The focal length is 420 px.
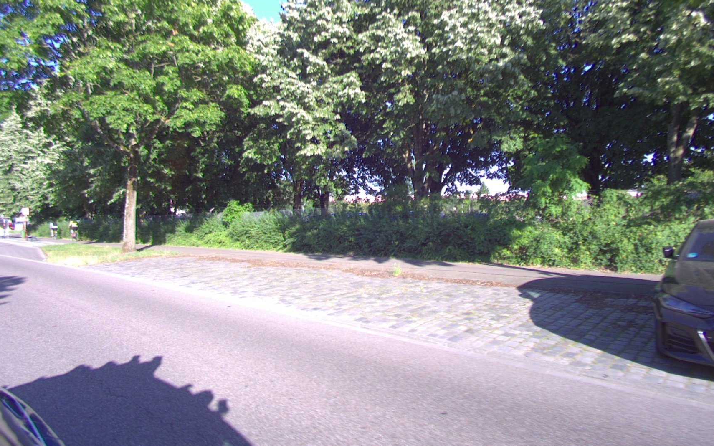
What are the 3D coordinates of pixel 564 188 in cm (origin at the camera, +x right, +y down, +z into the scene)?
(606, -97, 1210)

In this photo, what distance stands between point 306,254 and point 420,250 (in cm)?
577

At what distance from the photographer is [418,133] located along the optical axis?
738 inches

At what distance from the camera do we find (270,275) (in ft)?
41.2

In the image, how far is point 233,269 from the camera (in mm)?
14554

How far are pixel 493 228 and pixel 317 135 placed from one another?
713 cm

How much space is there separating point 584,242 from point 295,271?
28.1 ft

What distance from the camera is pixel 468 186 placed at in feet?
81.1

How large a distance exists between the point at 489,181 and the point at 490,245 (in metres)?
17.5

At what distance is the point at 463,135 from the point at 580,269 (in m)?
13.9

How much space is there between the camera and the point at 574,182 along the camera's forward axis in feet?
39.2

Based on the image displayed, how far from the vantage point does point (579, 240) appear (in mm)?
11566

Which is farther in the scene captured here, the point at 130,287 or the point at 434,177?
the point at 434,177

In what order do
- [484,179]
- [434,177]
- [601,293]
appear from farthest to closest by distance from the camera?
1. [484,179]
2. [434,177]
3. [601,293]

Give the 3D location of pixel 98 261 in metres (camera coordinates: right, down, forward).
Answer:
(-11.65, 1.68, 18.93)

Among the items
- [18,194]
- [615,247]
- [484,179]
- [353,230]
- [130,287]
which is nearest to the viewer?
[615,247]

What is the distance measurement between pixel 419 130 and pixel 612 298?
39.5ft

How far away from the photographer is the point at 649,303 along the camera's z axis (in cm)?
731

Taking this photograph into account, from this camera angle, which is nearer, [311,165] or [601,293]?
[601,293]

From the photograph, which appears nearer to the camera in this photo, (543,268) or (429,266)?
(543,268)

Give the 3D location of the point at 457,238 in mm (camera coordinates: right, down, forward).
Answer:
(3175, 469, 13128)

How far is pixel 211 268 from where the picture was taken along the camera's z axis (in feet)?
49.6

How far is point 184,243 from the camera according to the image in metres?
24.9
